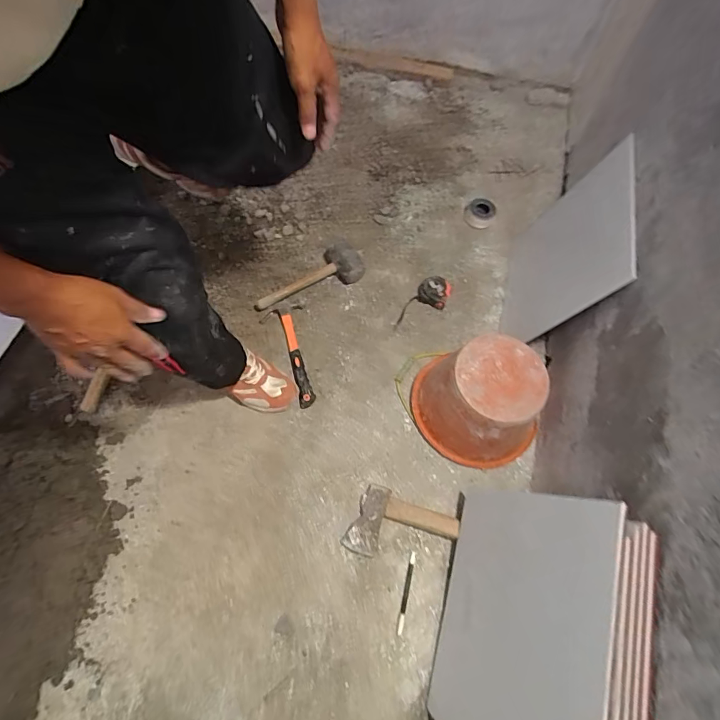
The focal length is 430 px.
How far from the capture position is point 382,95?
61.51 inches

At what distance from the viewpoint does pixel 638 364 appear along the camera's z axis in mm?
674

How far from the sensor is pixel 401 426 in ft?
3.33

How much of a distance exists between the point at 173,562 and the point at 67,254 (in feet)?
2.23

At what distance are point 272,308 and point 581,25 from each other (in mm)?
1411

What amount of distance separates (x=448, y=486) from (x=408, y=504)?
0.10 m

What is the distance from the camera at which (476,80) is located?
1.63 m

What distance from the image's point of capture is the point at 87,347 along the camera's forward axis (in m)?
0.48

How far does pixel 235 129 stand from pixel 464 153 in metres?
1.08

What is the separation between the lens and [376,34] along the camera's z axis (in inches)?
62.34

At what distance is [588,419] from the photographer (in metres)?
0.79

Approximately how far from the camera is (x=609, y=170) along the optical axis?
99.9cm

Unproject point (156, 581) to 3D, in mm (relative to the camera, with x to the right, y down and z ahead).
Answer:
(-407, 443, 862)

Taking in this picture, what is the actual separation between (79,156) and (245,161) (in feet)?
0.72

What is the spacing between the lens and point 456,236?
1.30m

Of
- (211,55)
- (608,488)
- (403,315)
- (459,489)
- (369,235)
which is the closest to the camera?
(211,55)

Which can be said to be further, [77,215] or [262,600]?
[262,600]

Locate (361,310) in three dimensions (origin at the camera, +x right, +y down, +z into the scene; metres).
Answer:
(0.004, -0.133, 1.150)

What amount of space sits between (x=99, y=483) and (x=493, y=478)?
2.820 ft

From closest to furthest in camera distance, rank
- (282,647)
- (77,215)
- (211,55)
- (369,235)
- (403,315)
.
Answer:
(77,215) → (211,55) → (282,647) → (403,315) → (369,235)

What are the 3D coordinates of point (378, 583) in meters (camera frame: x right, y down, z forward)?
(0.037, 0.447, 0.863)

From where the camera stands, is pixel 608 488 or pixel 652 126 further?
pixel 652 126

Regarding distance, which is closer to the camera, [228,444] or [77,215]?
[77,215]
